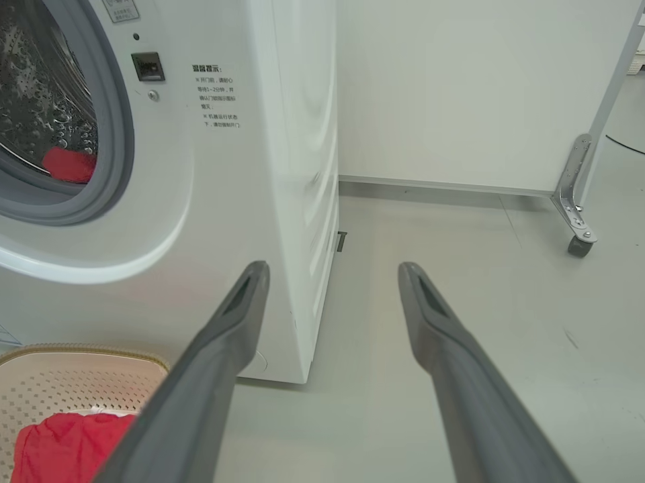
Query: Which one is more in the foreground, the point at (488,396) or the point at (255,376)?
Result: point at (488,396)
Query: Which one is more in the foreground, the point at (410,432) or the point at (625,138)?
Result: point at (410,432)
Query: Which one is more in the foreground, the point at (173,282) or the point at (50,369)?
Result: point at (173,282)
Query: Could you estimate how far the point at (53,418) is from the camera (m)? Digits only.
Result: 0.411
